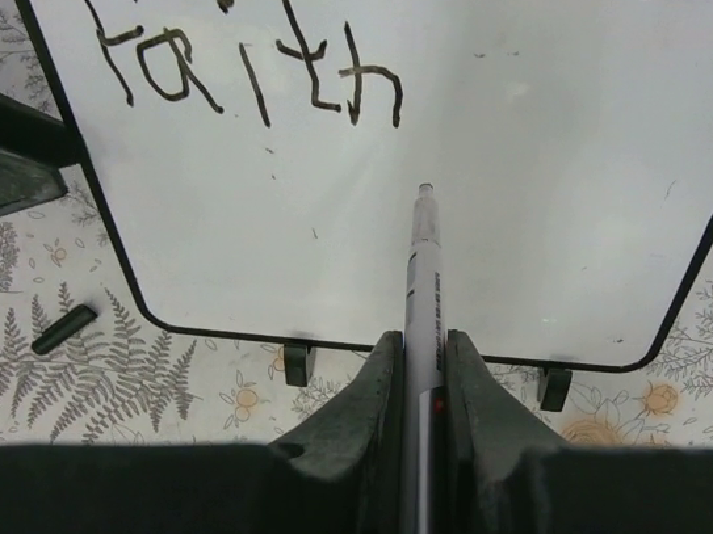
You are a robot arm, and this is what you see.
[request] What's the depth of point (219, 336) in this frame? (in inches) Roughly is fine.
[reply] Maybe 14 inches.
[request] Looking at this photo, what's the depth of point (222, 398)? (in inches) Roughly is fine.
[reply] It's roughly 14 inches from the lens.
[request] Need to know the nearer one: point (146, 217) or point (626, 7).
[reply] Point (626, 7) is closer.
